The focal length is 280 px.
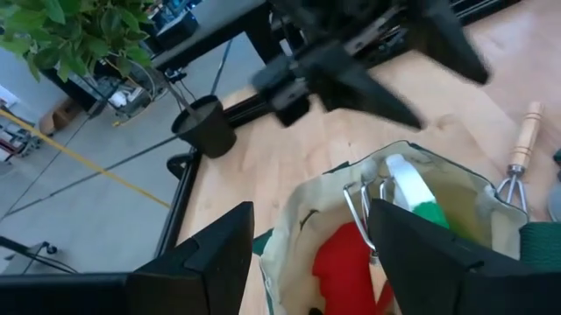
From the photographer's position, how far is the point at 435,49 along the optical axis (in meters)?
0.184

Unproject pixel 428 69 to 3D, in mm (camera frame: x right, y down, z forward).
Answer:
(251, -157, 488)

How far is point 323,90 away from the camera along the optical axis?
0.204 meters

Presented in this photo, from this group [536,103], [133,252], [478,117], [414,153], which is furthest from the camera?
[133,252]

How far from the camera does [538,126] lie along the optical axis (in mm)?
316

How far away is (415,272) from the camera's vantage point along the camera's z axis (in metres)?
0.076

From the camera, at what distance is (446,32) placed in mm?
171

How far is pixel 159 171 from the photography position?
260.3 centimetres

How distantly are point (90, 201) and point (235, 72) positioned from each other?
6.666 ft

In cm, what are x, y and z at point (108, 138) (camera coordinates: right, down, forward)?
(-247.2, -30.8, 398.9)

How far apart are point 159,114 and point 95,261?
2046 mm

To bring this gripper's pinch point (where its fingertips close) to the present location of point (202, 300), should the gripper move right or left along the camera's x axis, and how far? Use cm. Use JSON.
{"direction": "left", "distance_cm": 2.7}

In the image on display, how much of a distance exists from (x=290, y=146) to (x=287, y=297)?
33.0 centimetres

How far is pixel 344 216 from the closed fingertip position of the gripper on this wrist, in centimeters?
16.0

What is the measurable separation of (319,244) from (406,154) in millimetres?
113

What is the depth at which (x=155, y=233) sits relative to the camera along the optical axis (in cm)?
202.5

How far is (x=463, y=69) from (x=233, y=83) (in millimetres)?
2960

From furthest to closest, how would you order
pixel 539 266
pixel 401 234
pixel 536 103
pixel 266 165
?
1. pixel 266 165
2. pixel 536 103
3. pixel 539 266
4. pixel 401 234

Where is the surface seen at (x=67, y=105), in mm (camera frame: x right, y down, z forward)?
(-4055, -1035, 5275)

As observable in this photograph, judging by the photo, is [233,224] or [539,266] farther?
[539,266]

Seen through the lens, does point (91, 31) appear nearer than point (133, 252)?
Yes

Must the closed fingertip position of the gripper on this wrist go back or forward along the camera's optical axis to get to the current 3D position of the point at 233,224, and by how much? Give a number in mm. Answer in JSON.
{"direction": "back", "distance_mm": 26}

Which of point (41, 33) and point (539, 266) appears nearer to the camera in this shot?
point (539, 266)

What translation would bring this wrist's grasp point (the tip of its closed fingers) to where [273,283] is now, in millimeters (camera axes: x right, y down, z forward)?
(-18, 76, 107)

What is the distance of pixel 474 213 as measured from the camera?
18.8 centimetres

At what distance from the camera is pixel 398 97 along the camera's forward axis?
0.172m

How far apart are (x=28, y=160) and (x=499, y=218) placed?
276.31 inches
